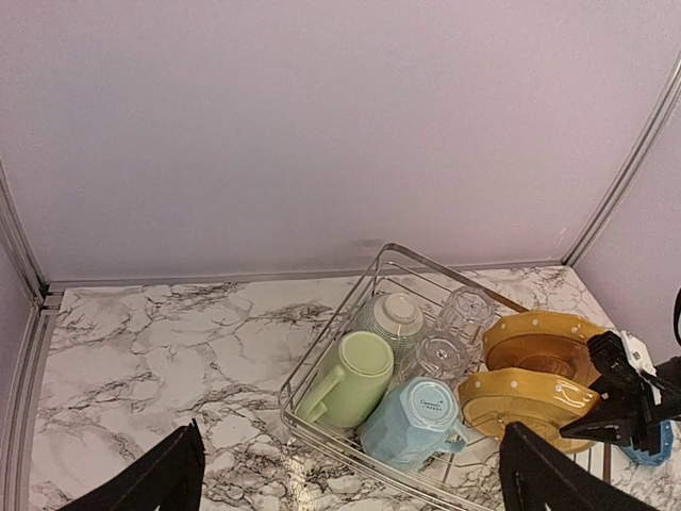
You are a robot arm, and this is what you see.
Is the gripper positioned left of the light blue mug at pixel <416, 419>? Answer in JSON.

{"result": true}

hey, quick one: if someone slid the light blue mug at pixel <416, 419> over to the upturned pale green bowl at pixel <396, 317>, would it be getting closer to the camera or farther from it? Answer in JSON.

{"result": "farther"}

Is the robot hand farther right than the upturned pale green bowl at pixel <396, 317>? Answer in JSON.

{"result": false}

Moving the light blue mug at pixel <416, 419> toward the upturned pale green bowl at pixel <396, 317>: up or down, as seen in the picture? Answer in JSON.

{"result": "up"}

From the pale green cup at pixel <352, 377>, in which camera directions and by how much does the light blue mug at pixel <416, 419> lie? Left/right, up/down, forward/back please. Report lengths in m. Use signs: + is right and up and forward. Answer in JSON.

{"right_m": 0.058, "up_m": -0.031, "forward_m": -0.036}

